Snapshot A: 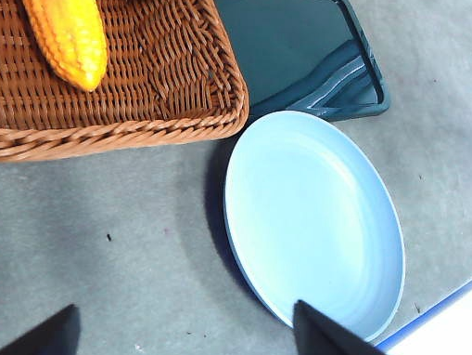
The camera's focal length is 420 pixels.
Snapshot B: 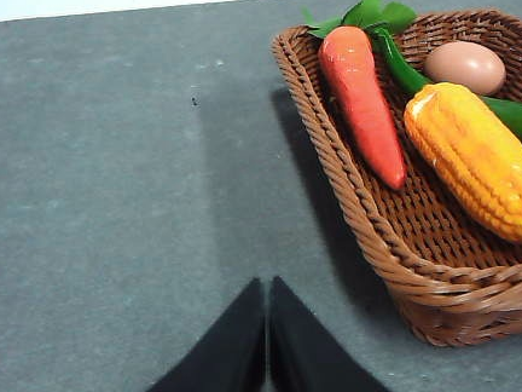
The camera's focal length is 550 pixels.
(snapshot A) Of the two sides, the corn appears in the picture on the left.
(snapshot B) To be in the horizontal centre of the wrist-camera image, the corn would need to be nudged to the left.
